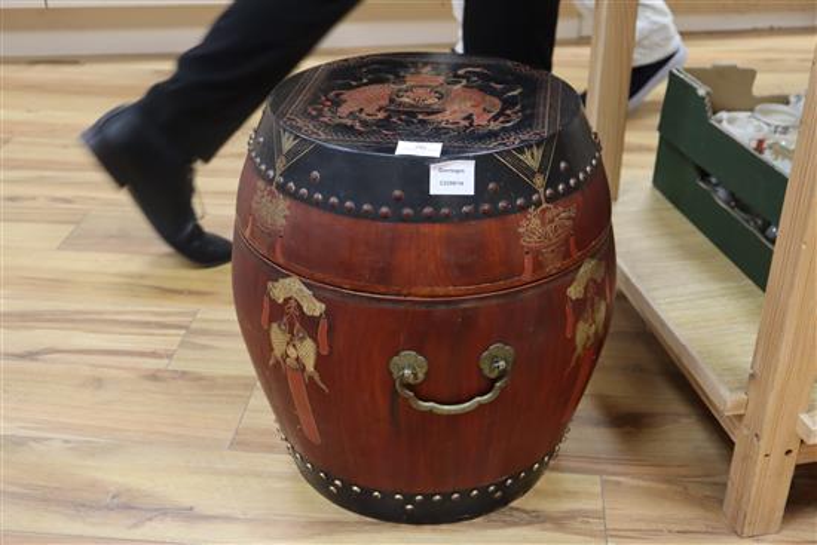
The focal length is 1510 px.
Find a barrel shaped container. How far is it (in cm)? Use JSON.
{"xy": [425, 276], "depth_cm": 153.6}
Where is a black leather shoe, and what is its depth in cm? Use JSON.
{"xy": [155, 183], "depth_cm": 204.7}
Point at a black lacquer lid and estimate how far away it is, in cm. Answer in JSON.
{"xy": [431, 107], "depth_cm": 165.4}
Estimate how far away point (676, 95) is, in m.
2.069
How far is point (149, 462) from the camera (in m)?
1.869
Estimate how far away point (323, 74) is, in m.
1.756
